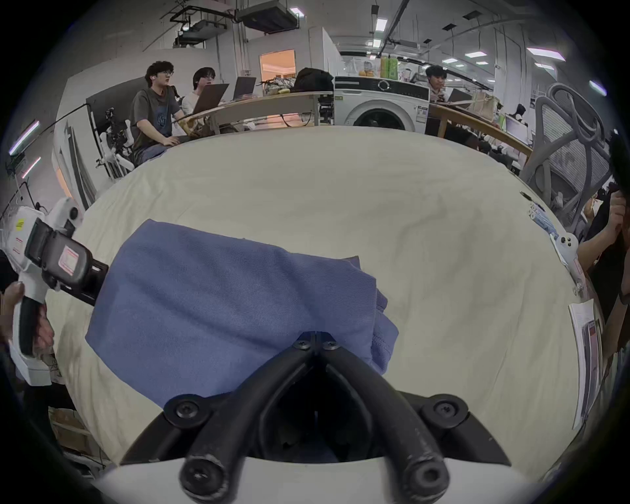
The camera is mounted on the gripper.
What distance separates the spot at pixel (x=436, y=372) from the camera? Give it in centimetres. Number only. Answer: 9.4
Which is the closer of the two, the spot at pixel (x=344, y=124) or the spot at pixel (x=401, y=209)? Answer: spot at pixel (x=401, y=209)
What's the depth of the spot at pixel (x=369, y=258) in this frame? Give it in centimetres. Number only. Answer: 16.9
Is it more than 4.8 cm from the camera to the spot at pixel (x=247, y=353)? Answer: yes
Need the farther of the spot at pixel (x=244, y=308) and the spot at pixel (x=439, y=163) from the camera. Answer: spot at pixel (x=439, y=163)
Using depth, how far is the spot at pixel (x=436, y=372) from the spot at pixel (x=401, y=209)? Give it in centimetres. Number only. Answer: 19.2
